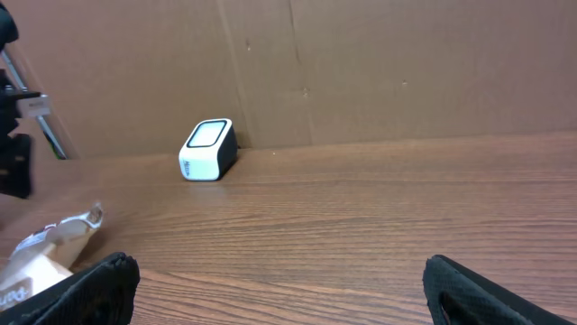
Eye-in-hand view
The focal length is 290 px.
**Question:** What's the distance to pixel (118, 224) from the camera position in centimeters? Reply in plain English.
**Answer:** Pixel (118, 224) sits about 49.9 cm away.

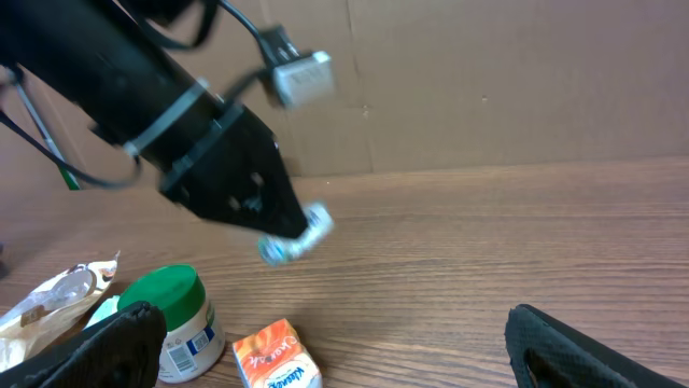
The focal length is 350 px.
**Question:** What's the distance to pixel (578, 42) from the camera position in centimeters? Reply in plain English.
**Answer:** Pixel (578, 42) sits about 47.9 cm away.

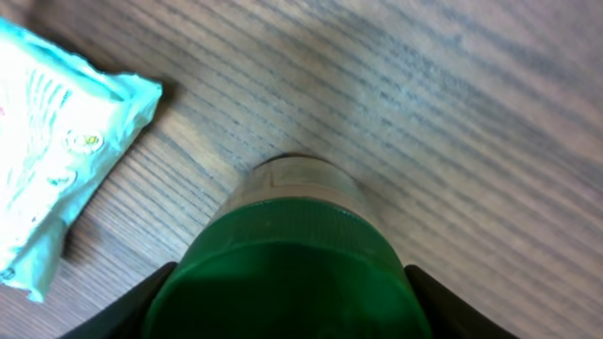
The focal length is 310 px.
**Question:** What's the distance to pixel (590, 234) from the camera position in centimeters? Reply in plain English.
**Answer:** Pixel (590, 234) sits about 14.3 cm away.

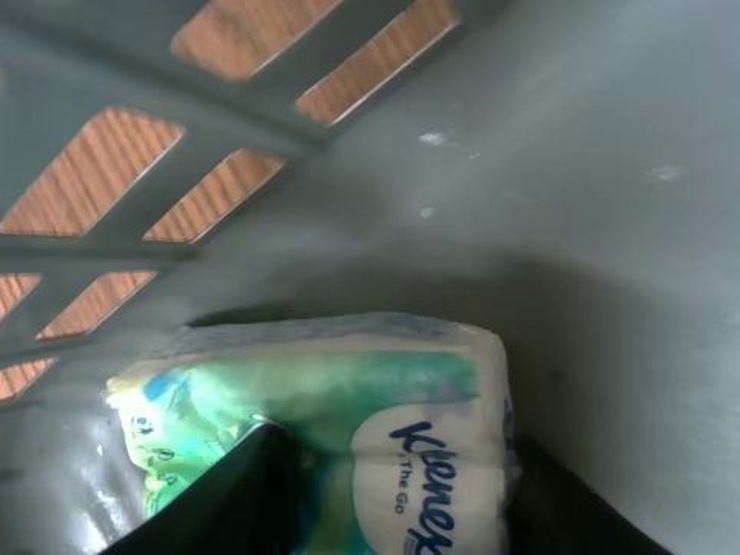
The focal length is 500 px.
**Question:** What's the distance to pixel (477, 211) from the camera position in centimeters? Reply in plain English.
**Answer:** Pixel (477, 211) sits about 9.7 cm away.

